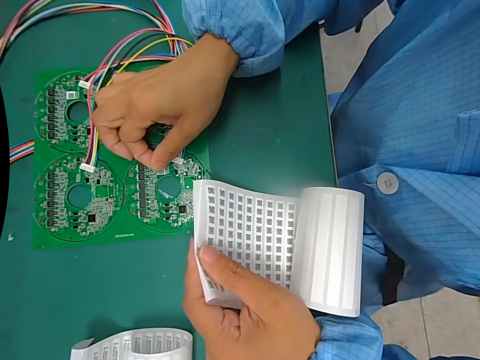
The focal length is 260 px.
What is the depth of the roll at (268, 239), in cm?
20.4
